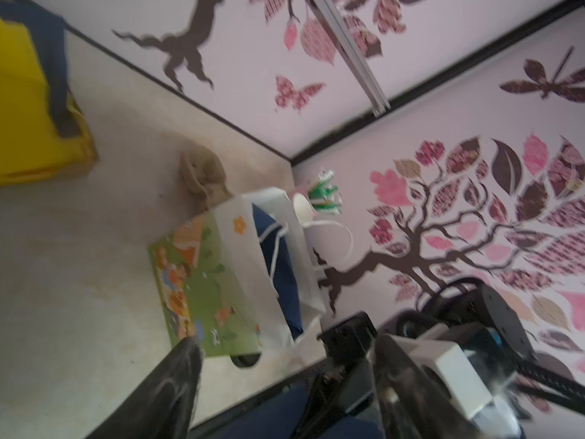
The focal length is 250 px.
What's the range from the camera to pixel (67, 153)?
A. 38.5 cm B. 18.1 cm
A
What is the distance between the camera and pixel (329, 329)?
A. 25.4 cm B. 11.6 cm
A
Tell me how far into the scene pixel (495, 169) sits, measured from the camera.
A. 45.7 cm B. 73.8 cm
B
